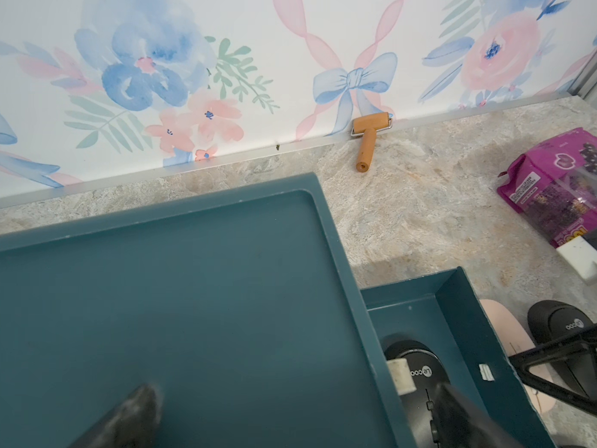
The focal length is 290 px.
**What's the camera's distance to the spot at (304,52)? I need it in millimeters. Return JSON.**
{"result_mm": 422}

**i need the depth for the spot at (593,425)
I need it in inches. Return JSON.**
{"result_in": 11}

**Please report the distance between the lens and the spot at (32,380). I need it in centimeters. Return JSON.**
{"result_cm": 10}

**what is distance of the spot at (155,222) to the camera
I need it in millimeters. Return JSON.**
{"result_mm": 133}

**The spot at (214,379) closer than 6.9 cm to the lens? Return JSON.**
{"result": false}

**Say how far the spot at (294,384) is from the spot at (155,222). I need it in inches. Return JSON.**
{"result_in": 4}

